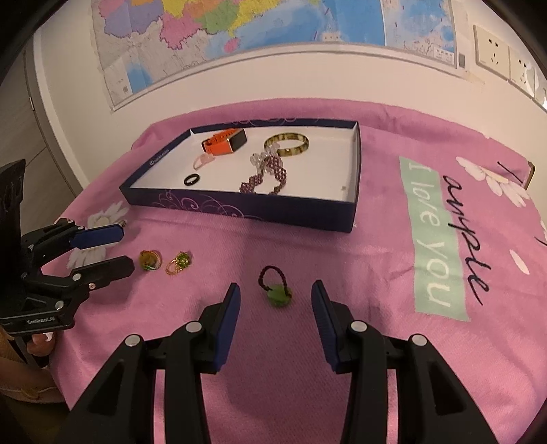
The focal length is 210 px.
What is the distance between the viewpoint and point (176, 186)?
251 mm

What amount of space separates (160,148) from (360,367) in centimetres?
50.2

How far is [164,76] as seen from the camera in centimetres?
34.5

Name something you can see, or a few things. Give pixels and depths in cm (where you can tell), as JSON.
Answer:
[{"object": "pink floral cloth", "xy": [392, 212], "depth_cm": 16.8}, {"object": "large colored wall map", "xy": [239, 30]}]

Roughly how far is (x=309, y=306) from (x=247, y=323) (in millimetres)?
41

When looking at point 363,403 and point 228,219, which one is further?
point 228,219

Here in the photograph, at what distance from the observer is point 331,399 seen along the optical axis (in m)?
0.085

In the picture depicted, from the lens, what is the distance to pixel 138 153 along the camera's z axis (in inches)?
16.45

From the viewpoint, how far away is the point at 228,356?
11.1cm

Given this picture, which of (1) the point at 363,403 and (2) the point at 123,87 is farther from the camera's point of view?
(2) the point at 123,87

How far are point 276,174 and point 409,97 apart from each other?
0.964 feet

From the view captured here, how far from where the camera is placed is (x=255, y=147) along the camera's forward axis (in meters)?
0.284

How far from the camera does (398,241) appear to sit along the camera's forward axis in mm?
146

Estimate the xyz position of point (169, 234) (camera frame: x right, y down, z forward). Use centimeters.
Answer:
(-10.7, -0.2, 19.3)

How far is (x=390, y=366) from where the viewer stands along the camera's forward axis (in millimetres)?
62

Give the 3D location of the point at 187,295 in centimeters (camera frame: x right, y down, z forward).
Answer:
(-6.6, 4.5, 14.4)

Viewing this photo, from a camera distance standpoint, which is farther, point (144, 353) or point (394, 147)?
point (394, 147)

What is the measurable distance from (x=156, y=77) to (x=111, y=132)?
0.371 metres
